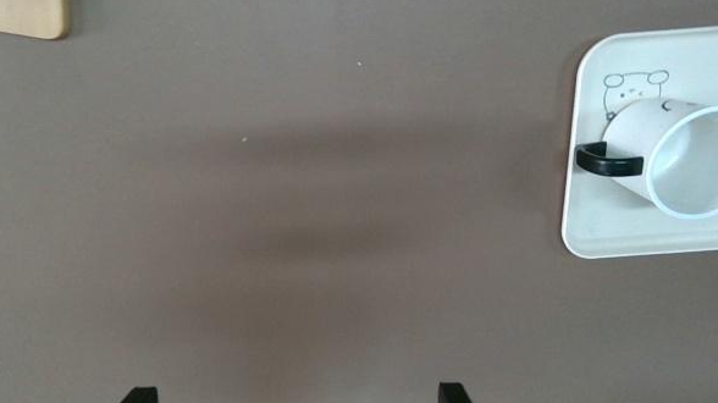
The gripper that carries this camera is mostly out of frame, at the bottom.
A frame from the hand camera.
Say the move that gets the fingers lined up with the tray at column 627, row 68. Right: 28 cm / up: 17 cm.
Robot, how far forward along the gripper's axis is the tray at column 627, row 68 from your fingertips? 28 cm.
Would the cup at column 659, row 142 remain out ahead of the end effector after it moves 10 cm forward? Yes.
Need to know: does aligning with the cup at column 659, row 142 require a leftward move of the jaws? No.
